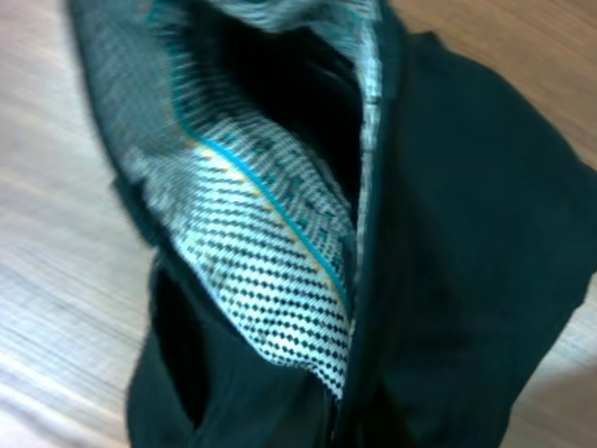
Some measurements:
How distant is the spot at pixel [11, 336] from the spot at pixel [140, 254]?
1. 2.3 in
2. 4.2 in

2

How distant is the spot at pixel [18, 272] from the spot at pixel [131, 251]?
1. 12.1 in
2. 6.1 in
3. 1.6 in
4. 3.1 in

4

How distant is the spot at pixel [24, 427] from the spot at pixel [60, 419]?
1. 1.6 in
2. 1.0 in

2

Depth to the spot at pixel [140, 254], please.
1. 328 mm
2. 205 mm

1

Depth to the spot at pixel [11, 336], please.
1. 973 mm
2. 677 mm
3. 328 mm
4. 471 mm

3

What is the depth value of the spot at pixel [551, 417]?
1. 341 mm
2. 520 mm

1

